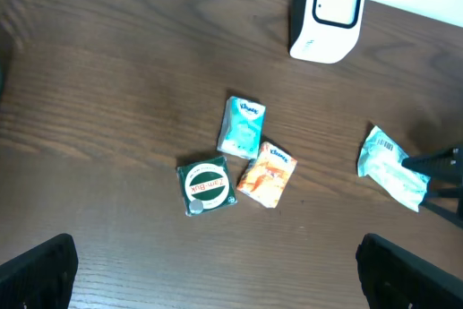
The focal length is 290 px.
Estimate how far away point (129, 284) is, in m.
0.344
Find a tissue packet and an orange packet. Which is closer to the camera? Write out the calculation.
Tissue packet: at (404, 183), depth ≈ 42.6 cm
Orange packet: at (264, 179), depth ≈ 37.4 cm
Compare the depths: 37.4 < 42.6
Closer to the camera: orange packet
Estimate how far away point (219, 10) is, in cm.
44.2
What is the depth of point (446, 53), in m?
0.532
